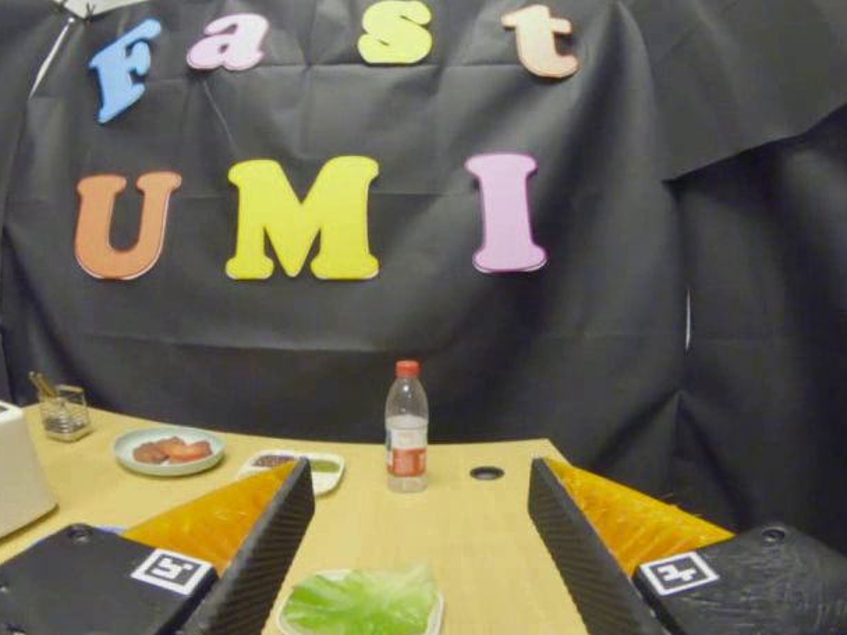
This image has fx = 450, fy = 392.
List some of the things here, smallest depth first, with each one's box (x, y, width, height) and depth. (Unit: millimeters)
- plastic water bottle: [384, 361, 45, 131], 594 mm
- colorful foam letter: [74, 171, 107, 109], 920 mm
- colorful foam letter: [89, 18, 73, 106], 958 mm
- colorful foam letter: [465, 153, 82, 120], 1004 mm
- colorful foam letter: [226, 156, 153, 124], 1009 mm
- colorful foam letter: [187, 14, 83, 57], 1012 mm
- colorful foam letter: [357, 0, 75, 64], 1046 mm
- colorful foam letter: [502, 4, 78, 75], 1048 mm

